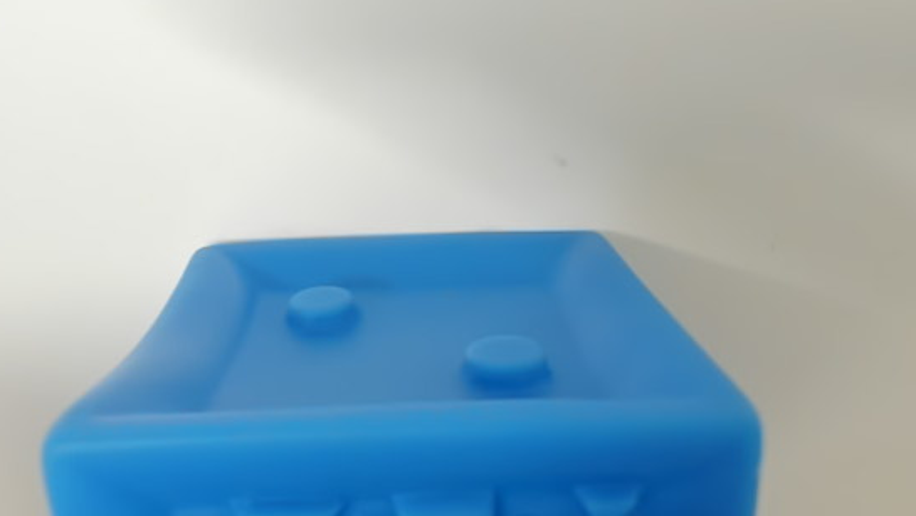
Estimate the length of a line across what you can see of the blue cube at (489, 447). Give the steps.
True size ≈ 5.6 cm
Edges: (46, 447), (758, 447)
Size in pixels = 758 - 46 = 712 px
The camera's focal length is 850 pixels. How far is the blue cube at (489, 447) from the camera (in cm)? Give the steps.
Depth = focal length · true size / size in pixels = 850 · 5.6 / 712 = 6.7 cm
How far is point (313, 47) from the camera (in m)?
0.106
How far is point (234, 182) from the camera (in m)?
0.110
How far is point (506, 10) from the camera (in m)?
0.104
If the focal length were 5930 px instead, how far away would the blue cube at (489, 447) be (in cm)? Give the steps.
Depth = focal length · true size / size in pixels = 5930 · 5.6 / 712 = 46.6 cm
